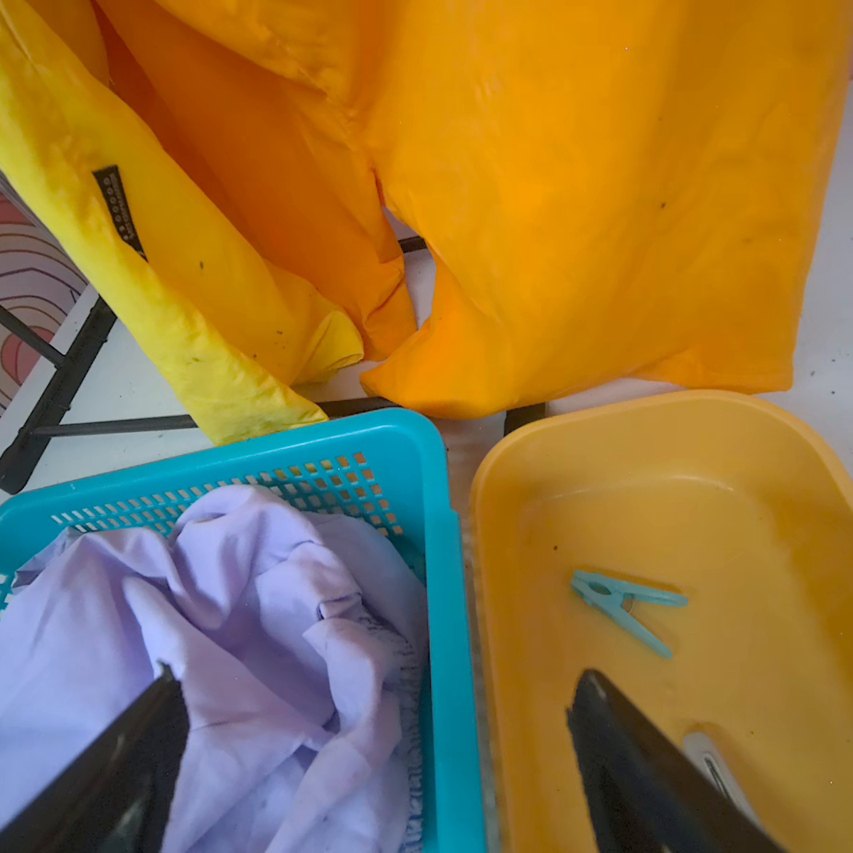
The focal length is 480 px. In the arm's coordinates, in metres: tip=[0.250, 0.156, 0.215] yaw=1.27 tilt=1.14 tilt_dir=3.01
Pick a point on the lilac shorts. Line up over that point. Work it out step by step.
Lilac shorts: at (240, 628)
Going straight down, the gripper lands at: (496, 757)
Error right in the image ≈ -0.127 m
Error up in the image ≈ 0.056 m
Image right, in the arm's axes = (cos(yaw), sin(yaw)) = (cos(1.27), sin(1.27)) = (0.296, 0.955)
Image up, in the arm's axes = (-sin(yaw), cos(yaw)) = (-0.955, 0.296)
Move = error right · image right + error up · image up = -0.127 · (0.296, 0.955) + 0.056 · (-0.955, 0.296) = (-0.091, -0.105) m
Target = tip + move = (0.250, 0.156) + (-0.091, -0.105) = (0.159, 0.051) m
Length of the move = √((-0.091)² + (-0.105)²) = 0.139 m
Lined up before moving (within 0.02 m)? 0.139 ≥ 0.02, so no
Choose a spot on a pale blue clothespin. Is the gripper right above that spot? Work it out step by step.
Pale blue clothespin: at (613, 596)
Going straight down, the gripper lands at: (496, 757)
Error right in the image ≈ 0.065 m
Error up in the image ≈ 0.074 m
Image right, in the arm's axes = (cos(yaw), sin(yaw)) = (cos(1.27), sin(1.27)) = (0.296, 0.955)
Image up, in the arm's axes = (-sin(yaw), cos(yaw)) = (-0.955, 0.296)
Move = error right · image right + error up · image up = 0.065 · (0.296, 0.955) + 0.074 · (-0.955, 0.296) = (-0.051, 0.084) m
Target = tip + move = (0.250, 0.156) + (-0.051, 0.084) = (0.199, 0.240) m
Length of the move = √((-0.051)² + 0.084²) = 0.098 m
Lined up (within 0.02 m)? 0.098 ≥ 0.02, so no
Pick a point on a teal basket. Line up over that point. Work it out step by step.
Teal basket: at (453, 665)
Going straight down, the gripper lands at: (496, 757)
Error right in the image ≈ -0.008 m
Error up in the image ≈ 0.027 m
Image right, in the arm's axes = (cos(yaw), sin(yaw)) = (cos(1.27), sin(1.27)) = (0.296, 0.955)
Image up, in the arm's axes = (-sin(yaw), cos(yaw)) = (-0.955, 0.296)
Move = error right · image right + error up · image up = -0.008 · (0.296, 0.955) + 0.027 · (-0.955, 0.296) = (-0.028, 0.000) m
Target = tip + move = (0.250, 0.156) + (-0.028, 0.000) = (0.222, 0.156) m
Length of the move = √((-0.028)² + 0.000²) = 0.028 m
Lined up before moving (within 0.02 m)? 0.028 ≥ 0.02, so no
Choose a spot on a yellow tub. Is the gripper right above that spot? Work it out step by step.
Yellow tub: at (830, 480)
Going straight down, the gripper lands at: (496, 757)
Error right in the image ≈ 0.161 m
Error up in the image ≈ 0.096 m
Image right, in the arm's axes = (cos(yaw), sin(yaw)) = (cos(1.27), sin(1.27)) = (0.296, 0.955)
Image up, in the arm's axes = (-sin(yaw), cos(yaw)) = (-0.955, 0.296)
Move = error right · image right + error up · image up = 0.161 · (0.296, 0.955) + 0.096 · (-0.955, 0.296) = (-0.044, 0.182) m
Target = tip + move = (0.250, 0.156) + (-0.044, 0.182) = (0.206, 0.338) m
Length of the move = √((-0.044)² + 0.182²) = 0.187 m
Lined up (within 0.02 m)? 0.187 ≥ 0.02, so no
